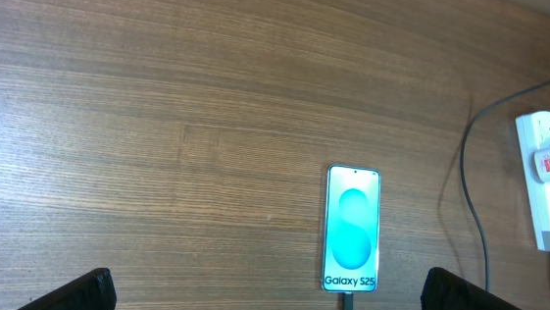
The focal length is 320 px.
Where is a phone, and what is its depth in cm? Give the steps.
Position in the image: (354, 182)
Opposite edges: (349, 292), (353, 167)
Span in pixels = sqrt((353 - 349)**2 + (292 - 167)**2) = 125 px
True span ~ 14.5 cm
Distance = focal length * true span / span in pixels = 320 * 14.5 / 125 = 37.1 cm
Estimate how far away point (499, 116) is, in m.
0.48
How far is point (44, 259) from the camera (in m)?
0.29
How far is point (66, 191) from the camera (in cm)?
30.5
